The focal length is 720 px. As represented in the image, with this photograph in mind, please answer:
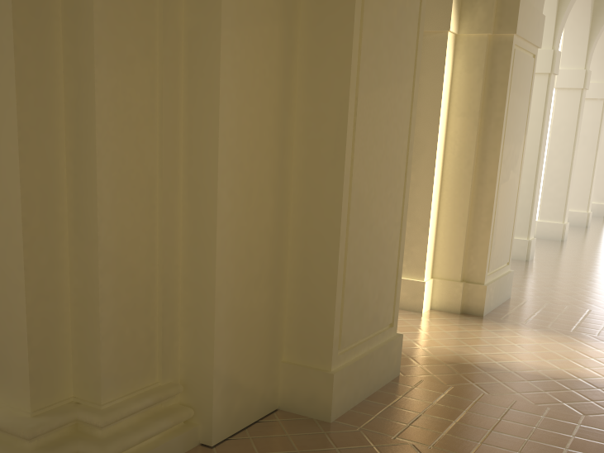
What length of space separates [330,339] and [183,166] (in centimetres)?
181

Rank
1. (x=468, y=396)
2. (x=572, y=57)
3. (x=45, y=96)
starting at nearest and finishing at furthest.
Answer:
(x=45, y=96), (x=468, y=396), (x=572, y=57)

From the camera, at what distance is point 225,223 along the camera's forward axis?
16.6ft

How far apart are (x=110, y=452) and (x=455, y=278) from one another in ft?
20.6

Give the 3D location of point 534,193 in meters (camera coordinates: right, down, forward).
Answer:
(4.55, -0.64, 14.37)

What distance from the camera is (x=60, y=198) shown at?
453 centimetres

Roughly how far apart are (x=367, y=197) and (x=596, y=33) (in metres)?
13.5

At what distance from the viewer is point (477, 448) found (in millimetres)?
5399

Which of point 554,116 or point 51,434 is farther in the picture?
point 554,116

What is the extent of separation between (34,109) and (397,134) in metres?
3.15

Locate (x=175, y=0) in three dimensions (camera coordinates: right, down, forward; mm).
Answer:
(-808, -1429, 4859)

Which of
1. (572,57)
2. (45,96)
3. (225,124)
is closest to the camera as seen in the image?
(45,96)

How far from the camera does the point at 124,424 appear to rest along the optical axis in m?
4.76

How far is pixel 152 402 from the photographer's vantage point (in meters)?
4.86

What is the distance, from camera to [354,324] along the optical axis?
6072 millimetres

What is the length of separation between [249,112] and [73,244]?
1.51 metres

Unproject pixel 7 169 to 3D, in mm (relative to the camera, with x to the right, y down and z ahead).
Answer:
(-1714, -326, 4292)

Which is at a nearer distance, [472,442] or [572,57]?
[472,442]

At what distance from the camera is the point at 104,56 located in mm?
4406

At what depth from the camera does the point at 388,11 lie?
5.93 metres

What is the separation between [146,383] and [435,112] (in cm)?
580

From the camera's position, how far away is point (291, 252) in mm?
5854

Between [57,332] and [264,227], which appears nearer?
[57,332]
